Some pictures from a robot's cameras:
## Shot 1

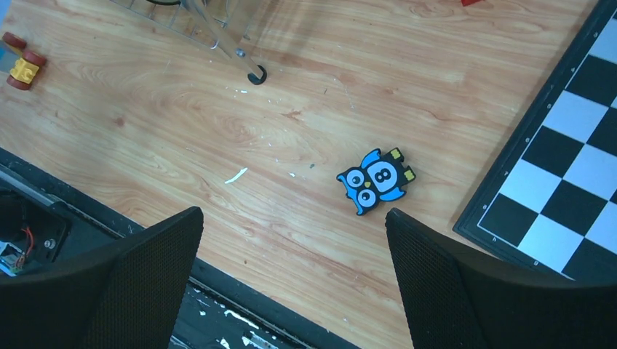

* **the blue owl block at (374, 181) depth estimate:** 31.4 cm
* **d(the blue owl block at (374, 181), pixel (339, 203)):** 4.8 cm
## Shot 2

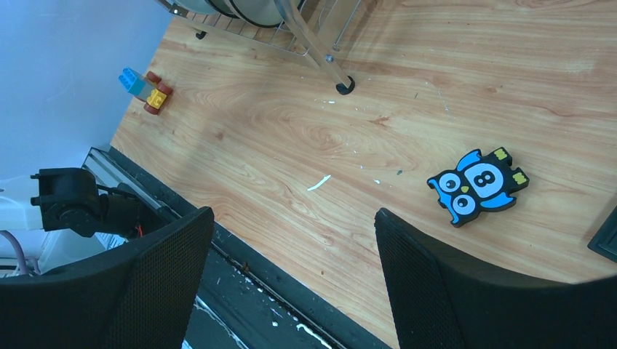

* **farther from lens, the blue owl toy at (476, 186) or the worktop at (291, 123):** the worktop
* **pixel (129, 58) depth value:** 72.3 cm
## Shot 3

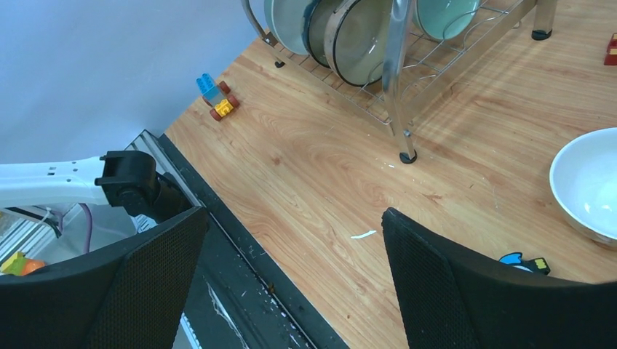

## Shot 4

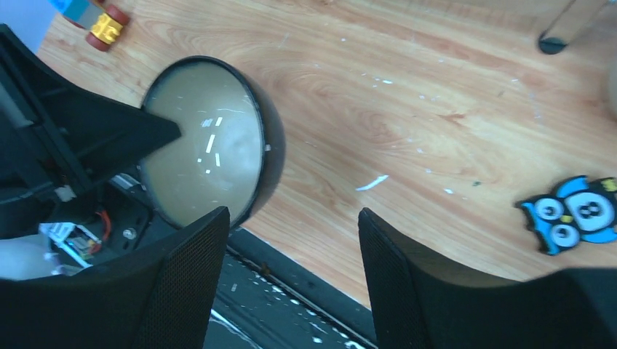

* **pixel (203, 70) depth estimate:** 22.2 cm
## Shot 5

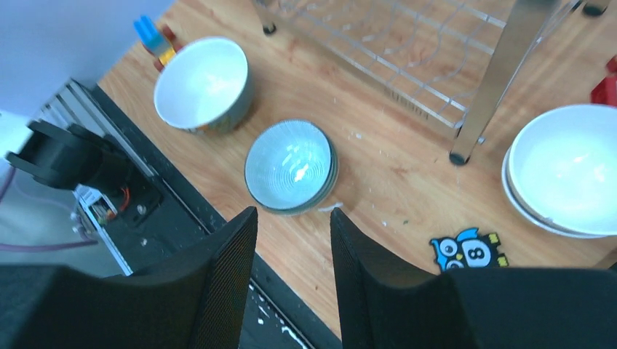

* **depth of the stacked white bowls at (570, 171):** 30.8 cm
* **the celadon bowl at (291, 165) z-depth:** 39.3 cm
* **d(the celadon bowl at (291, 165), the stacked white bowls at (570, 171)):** 29.4 cm
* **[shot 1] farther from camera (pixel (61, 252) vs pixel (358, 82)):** pixel (61, 252)
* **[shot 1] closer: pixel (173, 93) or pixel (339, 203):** pixel (339, 203)
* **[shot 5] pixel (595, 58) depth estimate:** 38.0 cm
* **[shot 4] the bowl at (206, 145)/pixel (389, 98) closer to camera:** the bowl at (206, 145)
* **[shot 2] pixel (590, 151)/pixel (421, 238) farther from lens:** pixel (590, 151)
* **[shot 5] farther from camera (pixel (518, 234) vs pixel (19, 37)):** pixel (19, 37)
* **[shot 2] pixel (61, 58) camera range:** 63.5 cm
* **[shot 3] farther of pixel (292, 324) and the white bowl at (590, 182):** pixel (292, 324)
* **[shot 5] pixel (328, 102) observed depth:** 46.7 cm
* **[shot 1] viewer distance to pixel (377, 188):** 31.2 cm
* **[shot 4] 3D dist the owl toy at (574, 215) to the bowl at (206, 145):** 30.3 cm
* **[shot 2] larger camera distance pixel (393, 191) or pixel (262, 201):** pixel (262, 201)
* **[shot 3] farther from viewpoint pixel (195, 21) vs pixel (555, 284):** pixel (195, 21)
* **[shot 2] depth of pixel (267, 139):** 44.0 cm
